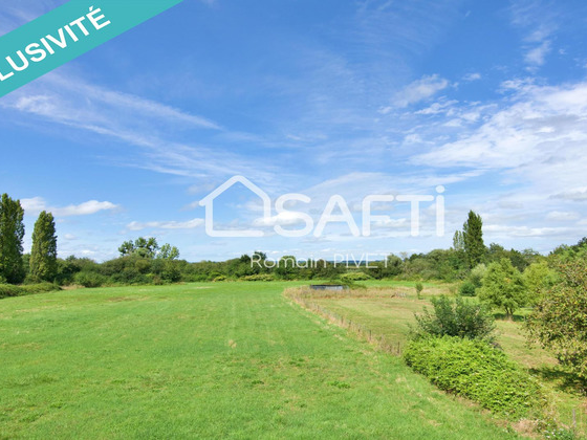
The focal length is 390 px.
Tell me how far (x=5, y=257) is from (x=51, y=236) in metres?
12.5

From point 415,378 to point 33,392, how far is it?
10.9m

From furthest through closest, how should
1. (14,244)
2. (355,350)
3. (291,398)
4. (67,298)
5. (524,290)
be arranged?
(14,244) → (67,298) → (524,290) → (355,350) → (291,398)

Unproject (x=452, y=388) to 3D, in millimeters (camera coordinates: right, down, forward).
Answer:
(4486, 4745, 10610)

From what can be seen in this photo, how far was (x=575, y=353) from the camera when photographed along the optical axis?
33.7 ft

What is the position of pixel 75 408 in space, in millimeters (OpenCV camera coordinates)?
(-5164, 4509, 9694)

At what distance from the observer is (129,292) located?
5631 centimetres

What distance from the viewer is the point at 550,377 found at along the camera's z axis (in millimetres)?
12738

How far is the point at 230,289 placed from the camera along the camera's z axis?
61.7 m

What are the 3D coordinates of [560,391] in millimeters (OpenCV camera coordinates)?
(8119, 5221, 11213)

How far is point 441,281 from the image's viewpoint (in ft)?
250

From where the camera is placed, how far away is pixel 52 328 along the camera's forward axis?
22868 mm

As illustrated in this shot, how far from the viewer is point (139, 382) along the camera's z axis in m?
11.9

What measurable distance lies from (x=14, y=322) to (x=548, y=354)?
98.6 ft

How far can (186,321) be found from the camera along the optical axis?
1049 inches

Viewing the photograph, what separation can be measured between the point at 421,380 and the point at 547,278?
2089 cm

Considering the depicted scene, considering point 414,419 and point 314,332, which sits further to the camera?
point 314,332

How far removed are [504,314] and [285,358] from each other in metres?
25.9

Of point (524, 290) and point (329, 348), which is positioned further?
point (524, 290)

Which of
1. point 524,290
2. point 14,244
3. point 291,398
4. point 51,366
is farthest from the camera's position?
point 14,244

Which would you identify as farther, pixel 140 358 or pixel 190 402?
pixel 140 358

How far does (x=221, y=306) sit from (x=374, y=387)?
2670 centimetres

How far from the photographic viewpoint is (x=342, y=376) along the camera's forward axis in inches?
497
